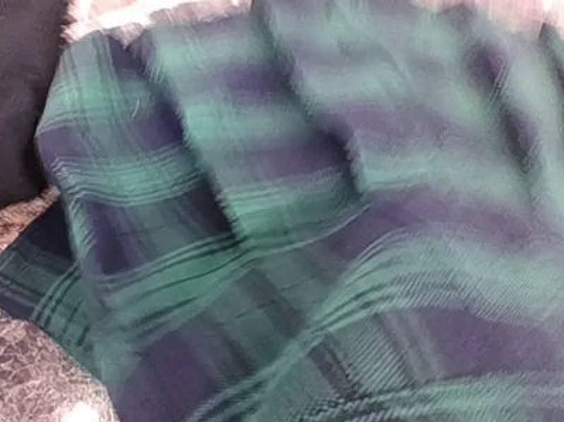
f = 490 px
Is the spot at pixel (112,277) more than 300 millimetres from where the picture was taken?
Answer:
Nope.
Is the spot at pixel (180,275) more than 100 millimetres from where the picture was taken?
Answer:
Yep.
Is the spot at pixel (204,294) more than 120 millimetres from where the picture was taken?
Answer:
Yep.
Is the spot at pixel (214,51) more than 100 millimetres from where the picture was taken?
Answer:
Yep.
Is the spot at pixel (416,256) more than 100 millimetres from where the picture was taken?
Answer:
Yep.
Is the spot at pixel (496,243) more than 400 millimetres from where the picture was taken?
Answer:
Nope.
